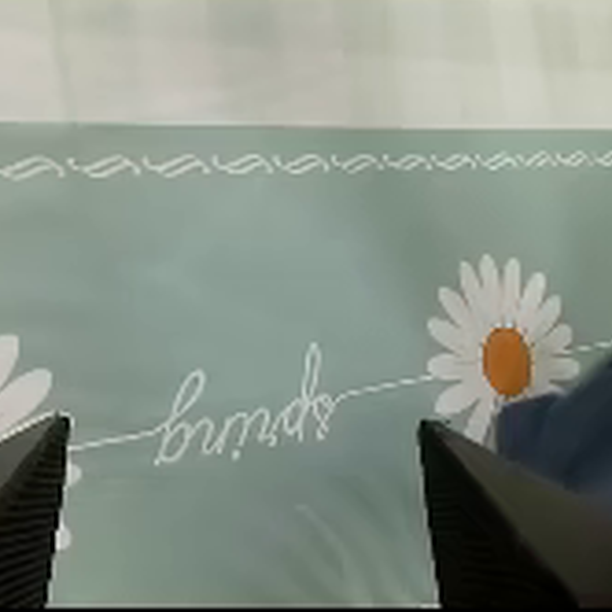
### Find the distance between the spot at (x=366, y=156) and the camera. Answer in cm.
Close to 46.3 cm.

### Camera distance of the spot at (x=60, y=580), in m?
It's roughly 0.336 m from the lens.

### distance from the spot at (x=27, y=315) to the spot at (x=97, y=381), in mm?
About 39 mm, straight-line.

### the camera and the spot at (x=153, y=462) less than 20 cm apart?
No

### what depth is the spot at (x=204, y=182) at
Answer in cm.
40.4 cm from the camera.

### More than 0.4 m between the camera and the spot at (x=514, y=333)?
Yes

